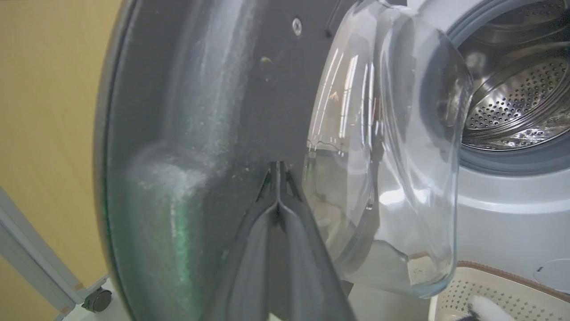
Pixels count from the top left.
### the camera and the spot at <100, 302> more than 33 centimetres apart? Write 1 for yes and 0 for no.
1

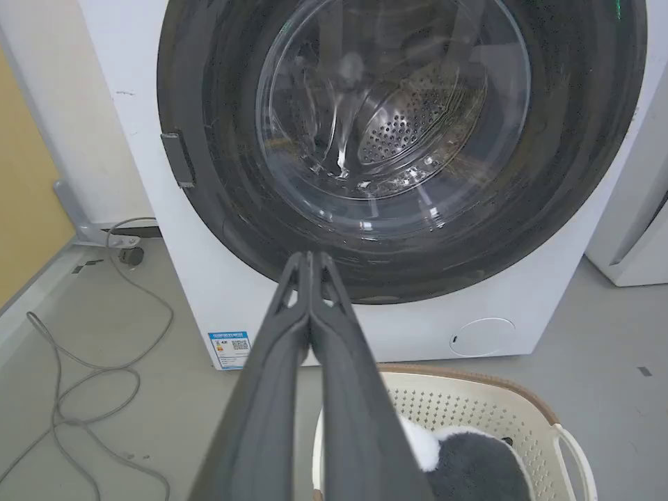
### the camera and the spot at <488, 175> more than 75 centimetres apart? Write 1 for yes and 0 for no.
0

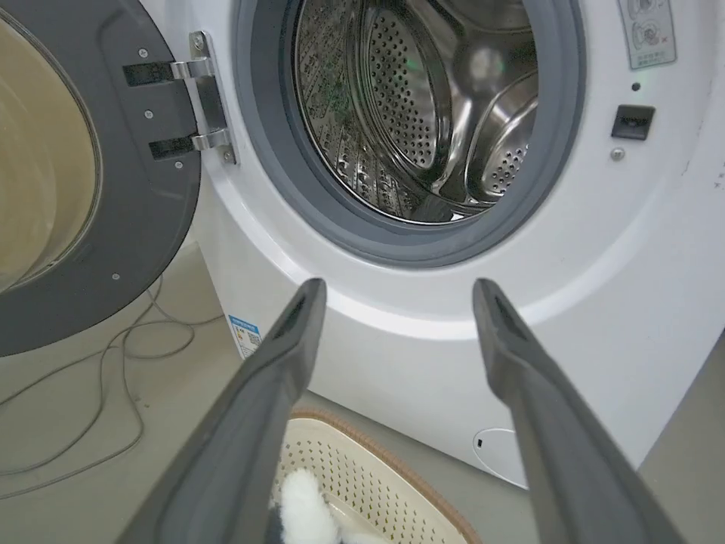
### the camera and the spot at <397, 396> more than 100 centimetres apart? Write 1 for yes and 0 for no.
0

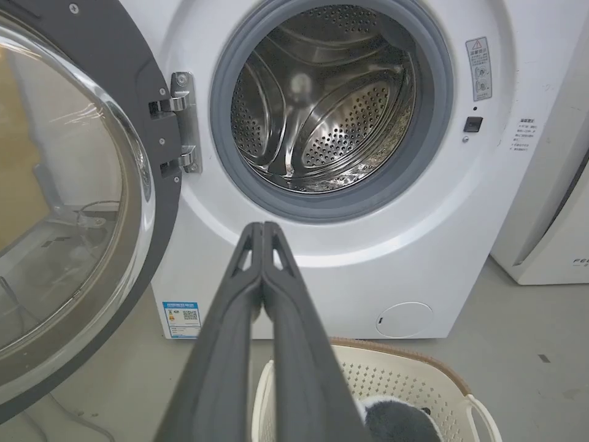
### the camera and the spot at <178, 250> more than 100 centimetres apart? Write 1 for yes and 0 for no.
0

